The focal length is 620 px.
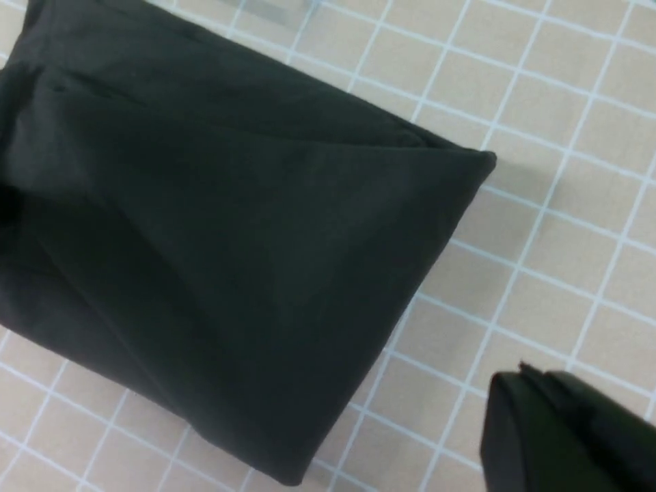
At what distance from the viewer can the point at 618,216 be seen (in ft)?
1.23

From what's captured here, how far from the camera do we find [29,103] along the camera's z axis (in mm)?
449

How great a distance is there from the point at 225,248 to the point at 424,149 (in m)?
0.14

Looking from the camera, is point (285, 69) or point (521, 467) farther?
point (285, 69)

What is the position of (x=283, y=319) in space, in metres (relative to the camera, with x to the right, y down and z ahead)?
(-0.027, 0.045, 0.375)

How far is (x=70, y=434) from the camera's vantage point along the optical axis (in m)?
0.40

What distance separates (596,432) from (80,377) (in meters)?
0.38

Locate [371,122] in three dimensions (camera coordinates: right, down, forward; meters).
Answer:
(0.028, -0.079, 0.399)

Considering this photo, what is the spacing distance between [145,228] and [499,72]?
25.3 centimetres

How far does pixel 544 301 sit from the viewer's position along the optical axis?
0.37m

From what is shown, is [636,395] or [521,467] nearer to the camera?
[521,467]

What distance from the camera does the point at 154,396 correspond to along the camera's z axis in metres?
0.39

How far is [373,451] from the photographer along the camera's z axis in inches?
14.49

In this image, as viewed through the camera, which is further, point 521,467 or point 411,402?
point 411,402

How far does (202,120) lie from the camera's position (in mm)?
424

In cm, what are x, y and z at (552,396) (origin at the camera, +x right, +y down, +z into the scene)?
(3.6, 2.4, 10.0)

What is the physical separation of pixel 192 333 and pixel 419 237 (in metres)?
0.15

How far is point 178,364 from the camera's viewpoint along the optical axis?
1.237ft

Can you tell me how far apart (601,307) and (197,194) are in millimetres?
259

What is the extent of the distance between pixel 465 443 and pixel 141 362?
0.20 metres

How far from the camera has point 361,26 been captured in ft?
1.40
